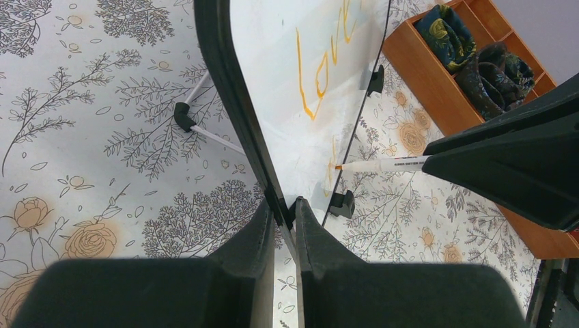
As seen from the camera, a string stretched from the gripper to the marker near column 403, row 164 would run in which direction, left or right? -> right
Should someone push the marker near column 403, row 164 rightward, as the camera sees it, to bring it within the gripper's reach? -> no
